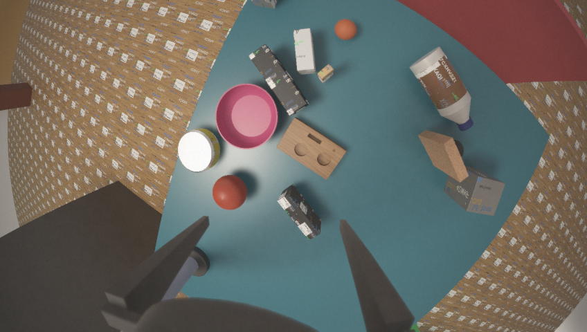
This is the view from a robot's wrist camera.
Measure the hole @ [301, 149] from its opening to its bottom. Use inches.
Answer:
0.3
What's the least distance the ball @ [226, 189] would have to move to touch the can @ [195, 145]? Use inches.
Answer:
1.1
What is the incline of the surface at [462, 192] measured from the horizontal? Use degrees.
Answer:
90
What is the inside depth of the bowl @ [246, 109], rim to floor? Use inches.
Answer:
1.3
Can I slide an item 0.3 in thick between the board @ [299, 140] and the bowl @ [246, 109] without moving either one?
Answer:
Yep
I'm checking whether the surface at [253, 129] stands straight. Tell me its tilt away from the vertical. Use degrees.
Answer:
90
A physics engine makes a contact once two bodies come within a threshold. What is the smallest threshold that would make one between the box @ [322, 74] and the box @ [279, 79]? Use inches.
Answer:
1.5
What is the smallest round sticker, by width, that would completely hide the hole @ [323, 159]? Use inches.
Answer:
1.0
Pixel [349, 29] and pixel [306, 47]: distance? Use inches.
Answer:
3.1
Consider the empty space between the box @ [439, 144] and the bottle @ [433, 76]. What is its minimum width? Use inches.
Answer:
1.3
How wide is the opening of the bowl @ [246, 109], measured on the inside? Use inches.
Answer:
4.3
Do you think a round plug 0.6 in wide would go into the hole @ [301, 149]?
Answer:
Yep
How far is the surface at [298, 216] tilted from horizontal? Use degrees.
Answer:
0
